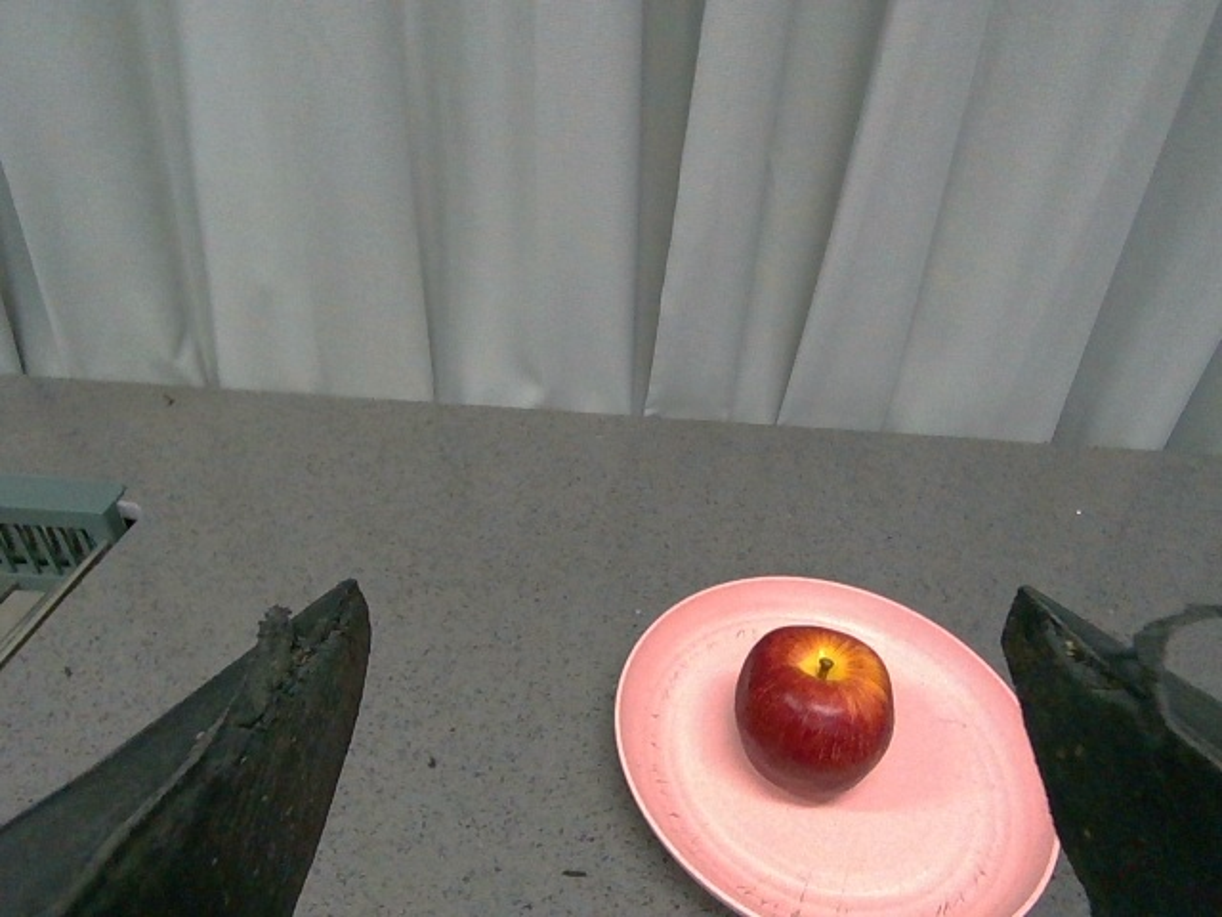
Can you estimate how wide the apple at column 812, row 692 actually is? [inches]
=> 2.9 in
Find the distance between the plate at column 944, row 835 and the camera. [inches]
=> 14.7 in
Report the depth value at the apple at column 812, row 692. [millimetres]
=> 360 mm
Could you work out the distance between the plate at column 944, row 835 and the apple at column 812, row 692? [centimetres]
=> 10.3 cm
